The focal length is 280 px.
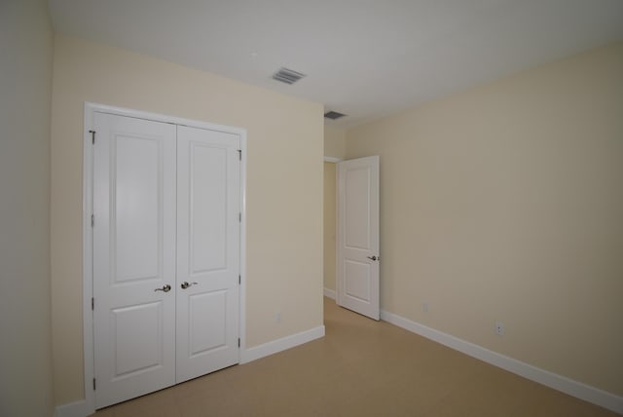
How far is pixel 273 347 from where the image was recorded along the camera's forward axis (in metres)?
3.09

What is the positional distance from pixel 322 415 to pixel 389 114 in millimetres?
3622

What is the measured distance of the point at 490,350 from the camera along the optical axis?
294 cm

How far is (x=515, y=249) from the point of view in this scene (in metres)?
2.79

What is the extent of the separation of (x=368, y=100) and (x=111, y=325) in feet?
11.4

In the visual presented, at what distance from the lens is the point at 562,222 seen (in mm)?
2496

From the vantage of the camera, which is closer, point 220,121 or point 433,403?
point 433,403

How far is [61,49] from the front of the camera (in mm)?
2100

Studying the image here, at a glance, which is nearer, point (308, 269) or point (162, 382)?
point (162, 382)

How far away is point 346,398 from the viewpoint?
236cm

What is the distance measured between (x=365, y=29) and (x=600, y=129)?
83.4 inches

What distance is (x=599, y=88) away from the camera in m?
2.32

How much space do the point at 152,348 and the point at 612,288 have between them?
385 cm

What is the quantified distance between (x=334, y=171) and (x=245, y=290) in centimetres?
315

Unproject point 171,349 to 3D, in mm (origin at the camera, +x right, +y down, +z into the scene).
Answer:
(-1258, 1267, 2510)

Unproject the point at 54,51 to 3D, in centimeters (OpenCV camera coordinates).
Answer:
(-191, -117, 208)

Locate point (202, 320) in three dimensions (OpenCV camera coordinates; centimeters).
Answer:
(-105, 108, 269)

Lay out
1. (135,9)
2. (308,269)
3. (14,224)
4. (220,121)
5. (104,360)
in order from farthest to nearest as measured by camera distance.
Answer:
(308,269)
(220,121)
(104,360)
(135,9)
(14,224)

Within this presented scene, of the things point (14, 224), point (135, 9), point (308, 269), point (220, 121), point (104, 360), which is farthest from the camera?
point (308, 269)

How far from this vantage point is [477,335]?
10.0ft

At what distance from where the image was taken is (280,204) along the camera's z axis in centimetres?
318

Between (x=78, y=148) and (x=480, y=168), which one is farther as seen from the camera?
(x=480, y=168)

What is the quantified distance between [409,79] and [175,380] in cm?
368
